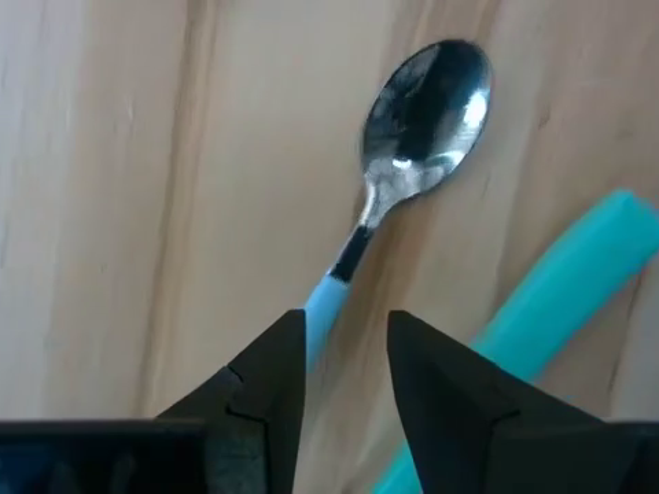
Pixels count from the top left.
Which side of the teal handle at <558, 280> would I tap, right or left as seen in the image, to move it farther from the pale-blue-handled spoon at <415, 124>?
Left.

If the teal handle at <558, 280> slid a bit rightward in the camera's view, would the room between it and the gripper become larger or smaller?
Larger.

